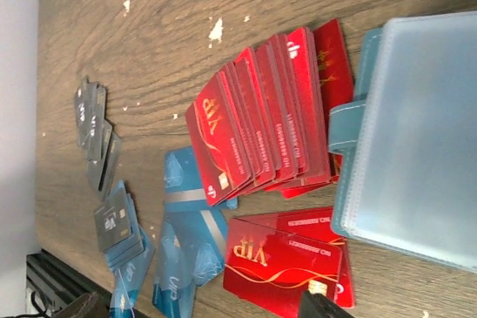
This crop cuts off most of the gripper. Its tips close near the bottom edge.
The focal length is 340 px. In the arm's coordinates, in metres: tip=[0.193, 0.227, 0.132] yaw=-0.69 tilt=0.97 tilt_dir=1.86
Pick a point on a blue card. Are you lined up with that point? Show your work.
Blue card: pixel (185, 195)
Spot straight below the gripper: (385, 265)
Error right in the picture: about -0.155 m
Error up in the picture: about 0.038 m
Picture right, in the arm's axes = (cos(yaw), sin(yaw)) = (cos(-0.69), sin(-0.69)) = (0.771, -0.637)
Picture up, in the arm's axes = (-sin(yaw), cos(yaw)) = (0.637, 0.771)
Move = error right * picture right + error up * picture up = -0.155 * (0.771, -0.637) + 0.038 * (0.637, 0.771) = (-0.095, 0.128) m
Target = tip + move = (0.193, 0.227) + (-0.095, 0.128) = (0.098, 0.355) m
Length of the move = sqrt((-0.095)^2 + 0.128^2) = 0.159 m
Lined up (within 0.02 m)? 0.159 >= 0.02, so no
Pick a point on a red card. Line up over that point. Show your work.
Red card: pixel (272, 265)
Spot straight below the gripper: (385, 265)
Error right in the picture: about -0.068 m
Error up in the picture: about -0.008 m
Picture right, in the arm's axes = (cos(yaw), sin(yaw)) = (cos(-0.69), sin(-0.69)) = (0.771, -0.637)
Picture up, in the arm's axes = (-sin(yaw), cos(yaw)) = (0.637, 0.771)
Move = error right * picture right + error up * picture up = -0.068 * (0.771, -0.637) + (-0.008) * (0.637, 0.771) = (-0.058, 0.037) m
Target = tip + move = (0.193, 0.227) + (-0.058, 0.037) = (0.135, 0.264) m
Length of the move = sqrt((-0.058)^2 + 0.037^2) = 0.069 m
Already lined up (within 0.02 m)? 0.069 >= 0.02, so no
